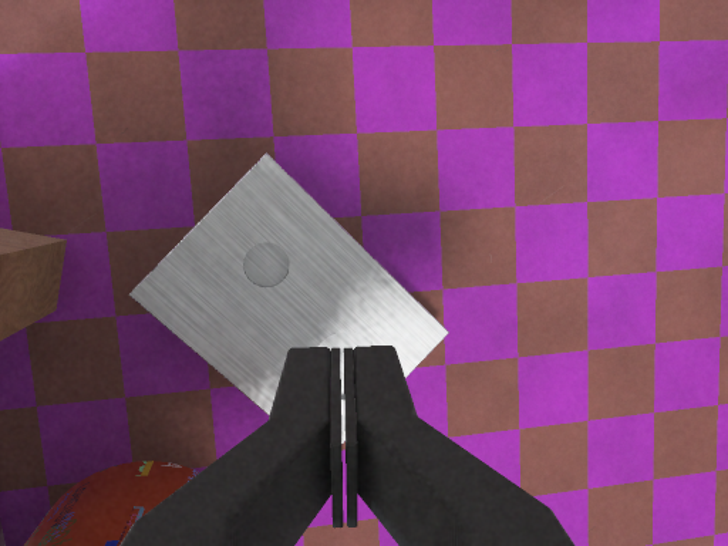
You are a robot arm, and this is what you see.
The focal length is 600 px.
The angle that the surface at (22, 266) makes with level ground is 90 deg.
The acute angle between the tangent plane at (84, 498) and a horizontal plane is 89 deg.
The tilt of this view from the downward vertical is 12 deg.
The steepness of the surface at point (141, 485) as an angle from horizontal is 89 deg.
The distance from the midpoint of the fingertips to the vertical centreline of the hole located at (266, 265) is 1 in.
